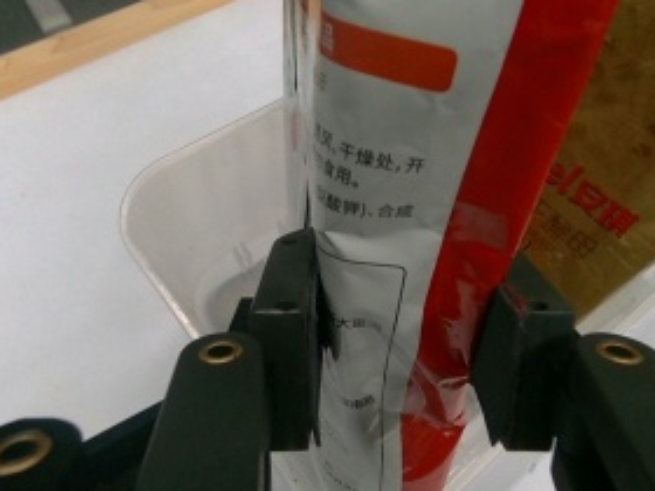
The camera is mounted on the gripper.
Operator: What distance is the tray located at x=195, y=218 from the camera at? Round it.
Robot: 20 cm
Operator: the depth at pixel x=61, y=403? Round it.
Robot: 22 cm
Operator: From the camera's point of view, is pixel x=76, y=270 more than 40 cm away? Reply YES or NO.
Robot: NO
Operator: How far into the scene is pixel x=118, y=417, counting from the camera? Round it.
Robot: 22 cm
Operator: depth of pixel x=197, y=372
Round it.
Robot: 7 cm
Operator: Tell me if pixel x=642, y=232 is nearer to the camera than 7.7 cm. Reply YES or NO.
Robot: NO
